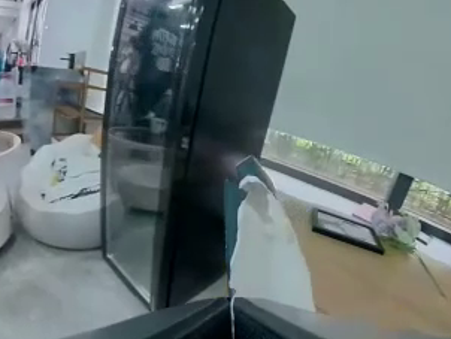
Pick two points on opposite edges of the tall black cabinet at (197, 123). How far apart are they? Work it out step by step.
Physical size ≈ 49.3 cm
Opposite edges: (106, 101), (263, 140)
Size in the image = sqrt((263 - 106)^2 + (140 - 101)^2) = 162 px
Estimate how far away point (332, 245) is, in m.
0.49
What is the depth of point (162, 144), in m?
0.48
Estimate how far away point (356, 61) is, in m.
0.88
